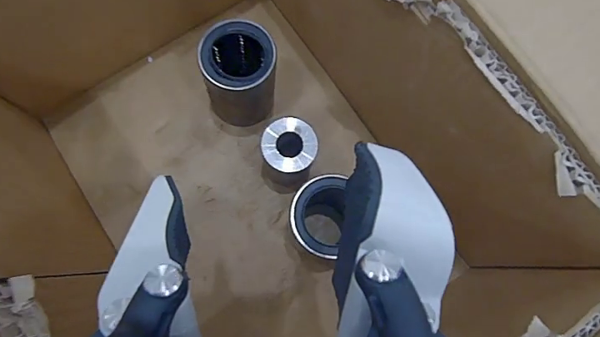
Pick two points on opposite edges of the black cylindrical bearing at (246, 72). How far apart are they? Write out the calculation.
True size ~ 4.6 cm
Endpoints: (202, 72), (274, 72)
Size in the image = 274 - 202 = 72 px
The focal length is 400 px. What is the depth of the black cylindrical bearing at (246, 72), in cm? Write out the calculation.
Distance = focal length * true size / size in the image = 400 * 4.6 / 72 = 25.6 cm
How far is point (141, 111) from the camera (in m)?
0.318
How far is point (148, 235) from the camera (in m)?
0.101
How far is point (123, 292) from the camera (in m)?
0.089
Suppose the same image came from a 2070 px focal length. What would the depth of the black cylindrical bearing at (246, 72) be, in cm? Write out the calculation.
Distance = focal length * true size / size in the image = 2070 * 4.6 / 72 = 132.2 cm
